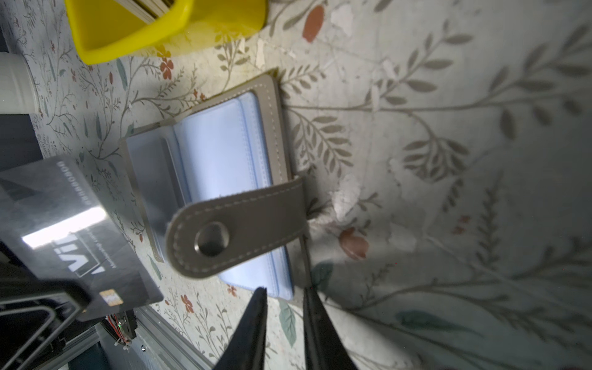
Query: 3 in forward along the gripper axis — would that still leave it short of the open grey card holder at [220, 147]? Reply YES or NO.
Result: NO.
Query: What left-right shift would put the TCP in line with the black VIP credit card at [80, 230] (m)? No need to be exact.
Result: 0.10 m left or so.
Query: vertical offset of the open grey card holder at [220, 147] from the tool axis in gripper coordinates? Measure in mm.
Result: It's 54 mm up.
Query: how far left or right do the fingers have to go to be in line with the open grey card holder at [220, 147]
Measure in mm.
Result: It comes to 31 mm left.
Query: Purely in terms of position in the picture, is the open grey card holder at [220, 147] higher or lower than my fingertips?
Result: The open grey card holder at [220, 147] is higher in the picture.
